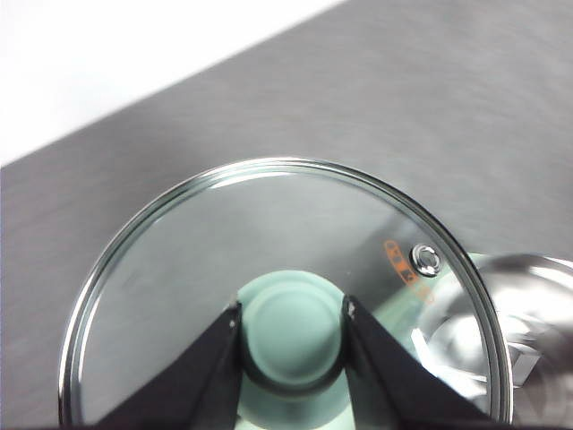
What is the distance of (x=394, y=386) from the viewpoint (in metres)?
0.08

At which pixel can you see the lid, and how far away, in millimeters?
(286, 296), 110 millimeters

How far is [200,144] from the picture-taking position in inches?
18.93

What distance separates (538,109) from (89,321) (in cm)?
55.9

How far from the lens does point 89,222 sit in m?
0.43

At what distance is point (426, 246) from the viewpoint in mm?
173

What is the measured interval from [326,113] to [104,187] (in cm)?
27.3

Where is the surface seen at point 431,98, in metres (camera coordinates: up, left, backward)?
(0.148, -0.175, -0.519)

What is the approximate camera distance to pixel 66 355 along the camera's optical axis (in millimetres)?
141

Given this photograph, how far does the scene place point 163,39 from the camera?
1.537 ft

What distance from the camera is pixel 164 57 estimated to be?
1.598 feet

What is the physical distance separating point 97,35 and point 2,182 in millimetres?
193

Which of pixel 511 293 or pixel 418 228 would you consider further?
pixel 511 293

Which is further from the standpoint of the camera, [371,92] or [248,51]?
[248,51]

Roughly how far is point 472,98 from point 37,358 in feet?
1.83

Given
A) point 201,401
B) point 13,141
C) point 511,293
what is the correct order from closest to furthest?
1. point 201,401
2. point 511,293
3. point 13,141

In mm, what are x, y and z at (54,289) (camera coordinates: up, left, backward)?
(-72, 231, -394)

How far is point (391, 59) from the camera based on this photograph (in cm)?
55.2
